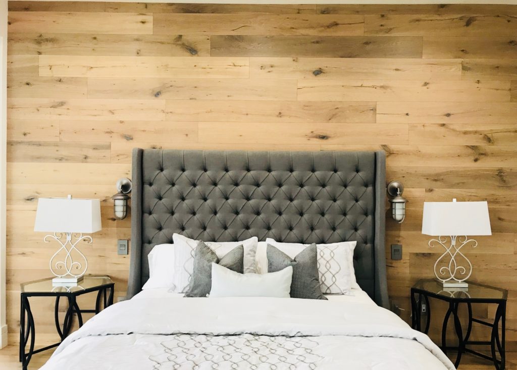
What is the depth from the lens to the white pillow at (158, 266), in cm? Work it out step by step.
Edge pixels: (160, 244), (156, 289)
True size across the line of sight ≈ 30.5 cm
Size in the image = √((160 − 156)² + (289 − 244)²) = 45 px
Focal length ≈ 410 px
Distance from the camera = focal length × true size ÷ size in the image = 410 × 30.5 ÷ 45 = 277.9 cm
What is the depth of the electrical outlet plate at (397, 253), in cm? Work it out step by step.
Edge pixels: (396, 244), (396, 260)
True size across the line of sight ≈ 12.2 cm
Size in the image = 260 − 244 = 16 px
Distance from the camera = focal length × true size ÷ size in the image = 410 × 12.2 ÷ 16 = 312.6 cm
